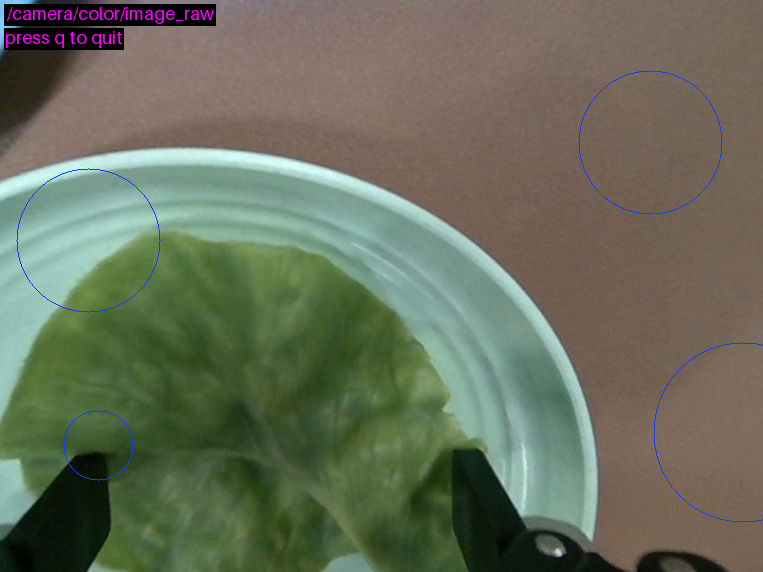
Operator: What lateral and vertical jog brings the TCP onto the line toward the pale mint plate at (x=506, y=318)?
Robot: 52 millimetres to the right, then 47 millimetres up
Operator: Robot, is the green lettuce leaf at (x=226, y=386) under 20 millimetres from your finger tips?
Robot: No
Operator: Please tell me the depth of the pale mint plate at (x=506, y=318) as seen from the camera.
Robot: 131 millimetres
